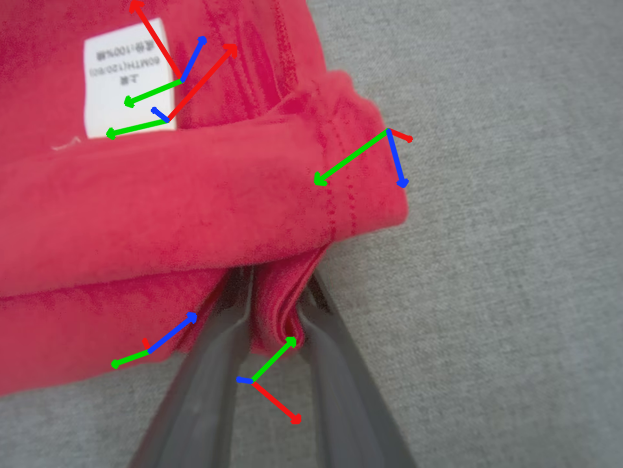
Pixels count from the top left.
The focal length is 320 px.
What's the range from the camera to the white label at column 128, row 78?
3.7 inches.
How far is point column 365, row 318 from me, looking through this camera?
3.7 inches.
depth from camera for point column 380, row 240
4.0 inches.
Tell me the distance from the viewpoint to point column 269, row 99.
4.3 inches.
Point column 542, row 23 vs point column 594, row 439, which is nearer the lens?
Point column 594, row 439.
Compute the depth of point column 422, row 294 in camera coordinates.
3.8 inches.
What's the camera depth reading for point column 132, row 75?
3.7 inches.
